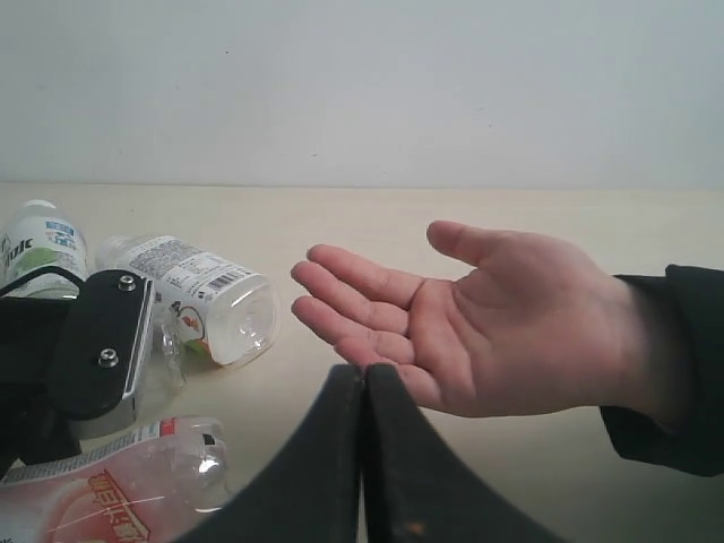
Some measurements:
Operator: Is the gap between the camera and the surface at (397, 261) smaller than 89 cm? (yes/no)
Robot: Yes
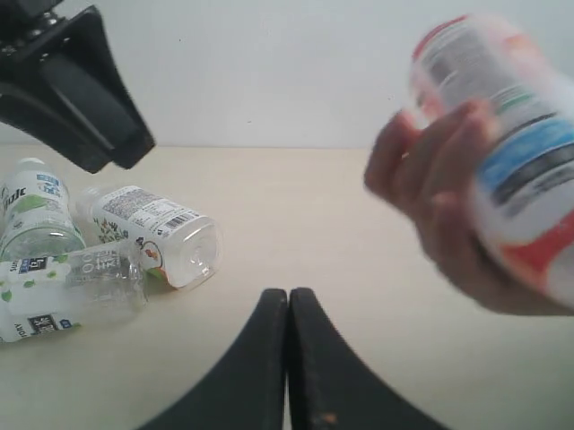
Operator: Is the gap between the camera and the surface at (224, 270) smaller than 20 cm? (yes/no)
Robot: No
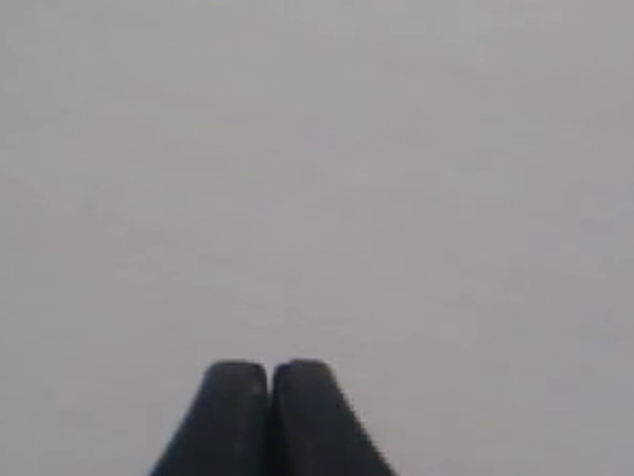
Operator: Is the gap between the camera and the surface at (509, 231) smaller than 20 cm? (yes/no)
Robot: No
